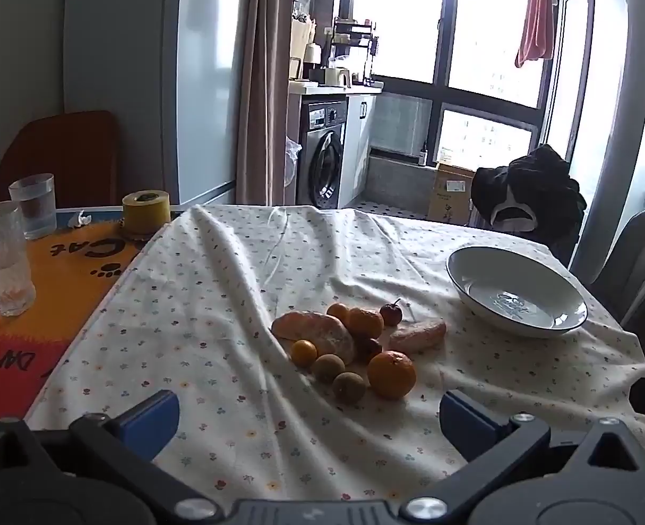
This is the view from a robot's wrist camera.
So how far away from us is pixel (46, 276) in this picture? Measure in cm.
The camera is 45.1 cm from pixel (46, 276).
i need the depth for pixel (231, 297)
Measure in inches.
The camera is 17.3 in from pixel (231, 297).
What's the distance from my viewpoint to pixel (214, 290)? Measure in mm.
Approximately 452 mm.
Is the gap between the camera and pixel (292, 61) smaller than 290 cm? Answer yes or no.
Yes.
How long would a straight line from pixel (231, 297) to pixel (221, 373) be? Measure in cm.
Around 12.1 cm, point to point.
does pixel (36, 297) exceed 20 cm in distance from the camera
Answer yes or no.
Yes.
